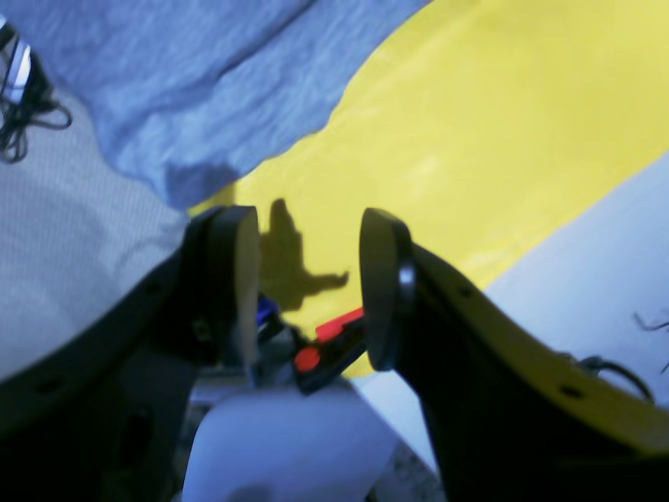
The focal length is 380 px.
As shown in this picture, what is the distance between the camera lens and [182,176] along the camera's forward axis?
220 millimetres

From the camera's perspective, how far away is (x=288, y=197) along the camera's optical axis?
269 millimetres

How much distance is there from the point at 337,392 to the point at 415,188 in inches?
15.97

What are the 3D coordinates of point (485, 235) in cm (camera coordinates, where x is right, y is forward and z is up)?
(13.2, 34.9, 1.4)

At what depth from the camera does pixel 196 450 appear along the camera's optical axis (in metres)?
0.557

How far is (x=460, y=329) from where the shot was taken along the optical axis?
0.241ft

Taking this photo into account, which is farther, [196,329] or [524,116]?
[524,116]

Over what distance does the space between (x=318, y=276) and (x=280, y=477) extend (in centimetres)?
52.1

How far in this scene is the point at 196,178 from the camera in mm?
224

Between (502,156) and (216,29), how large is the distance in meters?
0.231

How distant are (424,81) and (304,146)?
91 millimetres

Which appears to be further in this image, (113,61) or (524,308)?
(524,308)

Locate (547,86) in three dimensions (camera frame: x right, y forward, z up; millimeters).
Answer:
(156, 293, 122)

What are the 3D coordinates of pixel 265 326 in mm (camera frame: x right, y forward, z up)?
(-56, 304, -61)

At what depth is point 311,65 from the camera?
217 millimetres

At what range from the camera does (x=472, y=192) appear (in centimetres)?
32.1

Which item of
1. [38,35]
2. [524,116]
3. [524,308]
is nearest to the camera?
[38,35]

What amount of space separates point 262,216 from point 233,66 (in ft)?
0.327

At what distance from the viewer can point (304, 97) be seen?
0.221m

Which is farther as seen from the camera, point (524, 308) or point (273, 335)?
point (524, 308)

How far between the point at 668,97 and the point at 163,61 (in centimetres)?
39.8

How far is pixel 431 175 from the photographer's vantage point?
30.0 cm

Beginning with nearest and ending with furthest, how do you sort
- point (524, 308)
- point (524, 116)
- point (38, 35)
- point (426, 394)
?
point (426, 394)
point (38, 35)
point (524, 116)
point (524, 308)
